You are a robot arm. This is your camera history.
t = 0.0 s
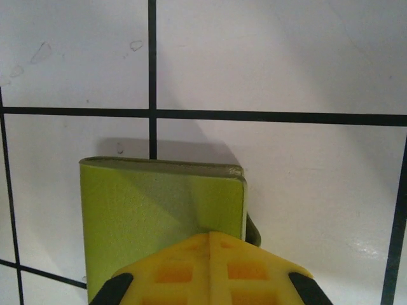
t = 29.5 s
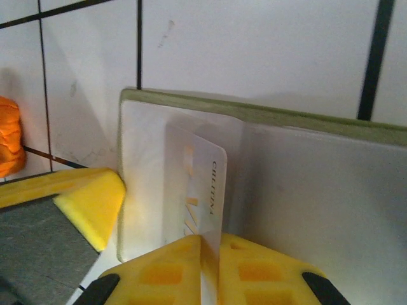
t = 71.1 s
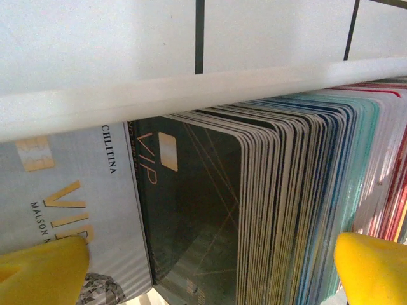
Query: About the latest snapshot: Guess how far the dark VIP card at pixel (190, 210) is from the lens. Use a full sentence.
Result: The dark VIP card at pixel (190, 210) lies at roughly 7.5 cm from the camera.
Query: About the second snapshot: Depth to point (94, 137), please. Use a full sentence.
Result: Point (94, 137) appears at a camera distance of 15.6 cm.
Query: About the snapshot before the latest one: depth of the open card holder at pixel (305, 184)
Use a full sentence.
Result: The depth of the open card holder at pixel (305, 184) is 8.6 cm.
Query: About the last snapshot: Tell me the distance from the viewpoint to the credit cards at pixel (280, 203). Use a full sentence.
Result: The credit cards at pixel (280, 203) have a depth from the camera of 6.6 cm.
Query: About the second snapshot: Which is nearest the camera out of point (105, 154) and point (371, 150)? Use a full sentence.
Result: Of point (371, 150) and point (105, 154), the one nearer the lens is point (371, 150).
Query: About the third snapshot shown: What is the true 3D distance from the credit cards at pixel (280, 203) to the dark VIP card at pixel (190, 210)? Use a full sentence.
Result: Going straight from the credit cards at pixel (280, 203) to the dark VIP card at pixel (190, 210) covers 2.6 cm.
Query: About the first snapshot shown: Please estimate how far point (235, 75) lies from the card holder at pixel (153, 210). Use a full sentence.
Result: Going straight from point (235, 75) to the card holder at pixel (153, 210) covers 6.4 cm.
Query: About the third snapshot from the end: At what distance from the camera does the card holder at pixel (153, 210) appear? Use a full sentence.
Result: The distance from the camera to the card holder at pixel (153, 210) comes out to 10.2 cm.
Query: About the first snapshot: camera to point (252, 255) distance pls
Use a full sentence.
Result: The image puts point (252, 255) at a depth of 7.3 cm.
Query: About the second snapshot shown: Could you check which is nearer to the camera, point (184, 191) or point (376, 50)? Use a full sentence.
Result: Comparing how far point (184, 191) and point (376, 50) are from the camera, the nearer is point (376, 50).
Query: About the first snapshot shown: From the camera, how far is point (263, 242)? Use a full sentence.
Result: The camera is separated from point (263, 242) by 10.7 cm.
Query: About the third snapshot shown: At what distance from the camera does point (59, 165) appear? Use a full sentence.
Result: The depth of point (59, 165) is 8.5 cm.
